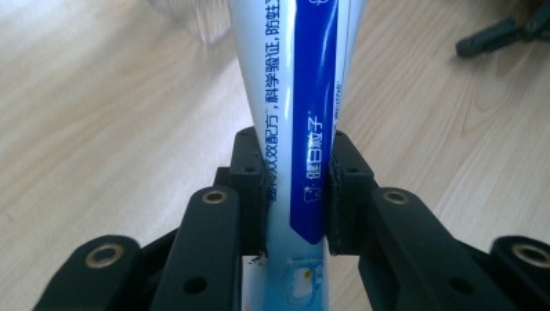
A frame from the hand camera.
<question>How far is point (192, 238) from me, looking through this camera, in cm?</question>
<answer>6.0 centimetres</answer>
<question>which one is more distant point (342, 174) or point (437, 94)</question>
<answer>point (437, 94)</answer>
<question>camera-to-point (535, 83) minus camera-to-point (73, 86), in cm?</question>
<answer>4.9 centimetres</answer>
<question>Would you say point (196, 50) lies more than 45 centimetres from where the camera is?</question>
<answer>no</answer>
